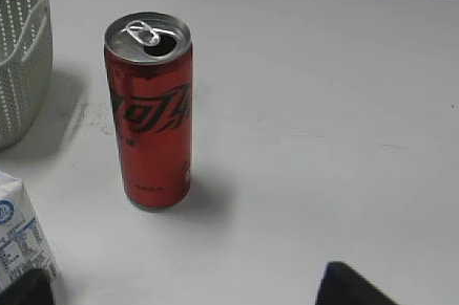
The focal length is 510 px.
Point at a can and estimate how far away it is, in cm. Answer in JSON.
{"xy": [146, 44], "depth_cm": 30.3}
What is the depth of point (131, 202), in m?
0.408
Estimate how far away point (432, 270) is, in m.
0.369
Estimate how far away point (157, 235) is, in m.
0.388
